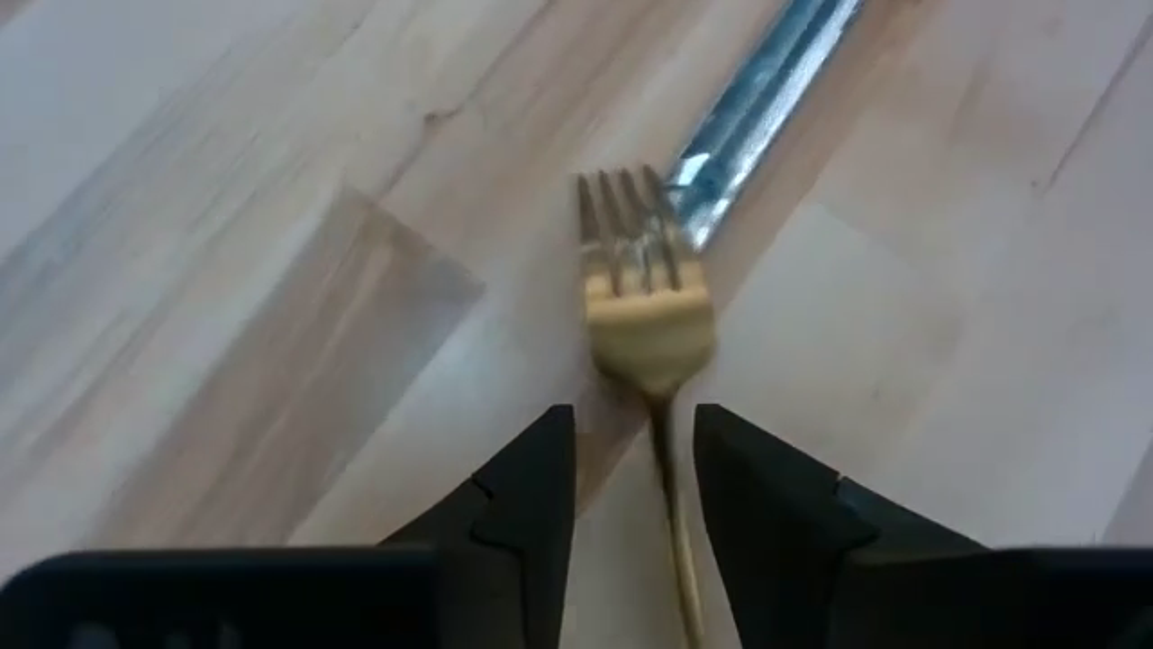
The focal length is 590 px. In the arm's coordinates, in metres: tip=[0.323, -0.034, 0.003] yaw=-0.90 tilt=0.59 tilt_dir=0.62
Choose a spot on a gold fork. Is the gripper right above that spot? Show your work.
Gold fork: at (645, 294)
Spot straight below the gripper: (630, 435)
Error right in the image ≈ 0.001 m
Error up in the image ≈ 0.024 m
Image right, in the arm's axes = (cos(yaw), sin(yaw)) = (cos(-0.90), sin(-0.90)) = (0.622, -0.783)
Image up, in the arm's axes = (-sin(yaw), cos(yaw)) = (0.783, 0.622)
Move = error right × image right + error up × image up = 0.001 × (0.622, -0.783) + 0.024 × (0.783, 0.622) = (0.019, 0.014) m
Target = tip + move = (0.323, -0.034) + (0.019, 0.014) = (0.342, -0.020) m
Distance to move = √(0.019² + 0.014²) = 0.024 m
Lined up (within 0.02 m)? 0.024 ≥ 0.02, so no
